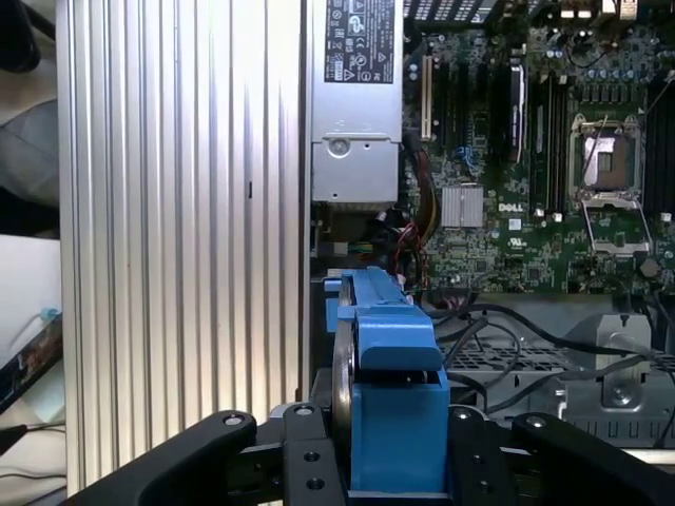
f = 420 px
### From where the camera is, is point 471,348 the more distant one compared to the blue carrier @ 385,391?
yep

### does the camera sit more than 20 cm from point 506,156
yep

